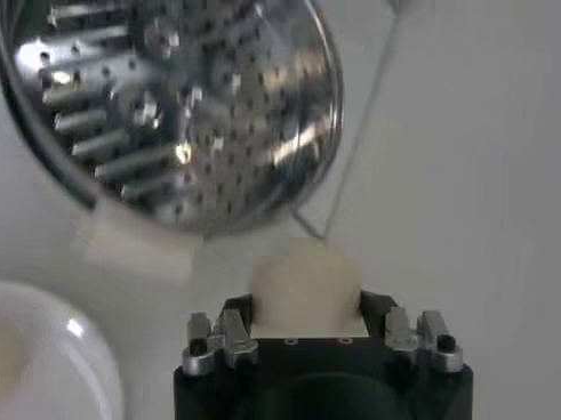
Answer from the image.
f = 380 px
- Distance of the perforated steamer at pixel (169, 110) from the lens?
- Roughly 37 cm from the viewpoint.
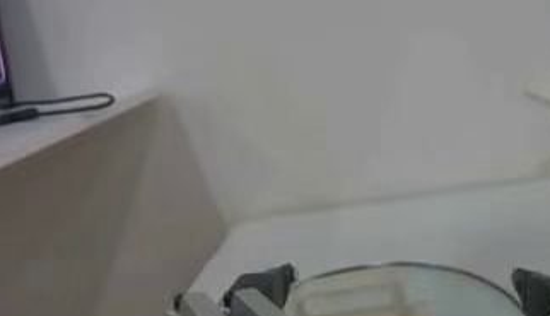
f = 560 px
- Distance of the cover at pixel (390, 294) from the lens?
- Roughly 42 cm from the viewpoint.
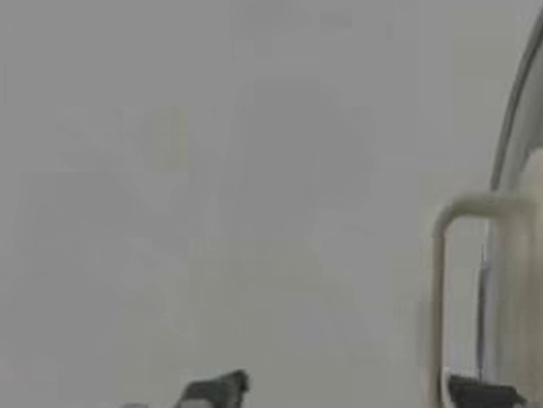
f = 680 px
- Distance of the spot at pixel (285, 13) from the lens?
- Roughly 57 cm from the viewpoint.
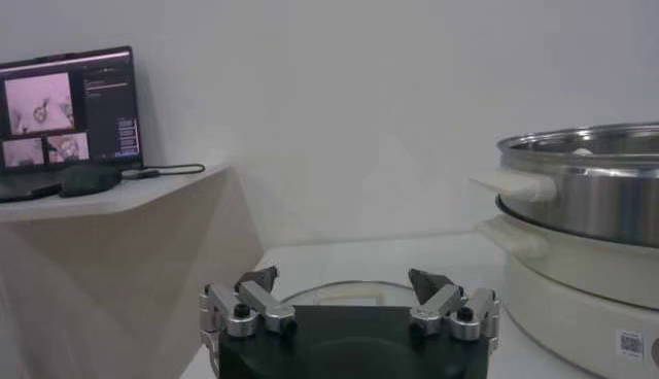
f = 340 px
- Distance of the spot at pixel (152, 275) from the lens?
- Roughly 84 cm from the viewpoint.
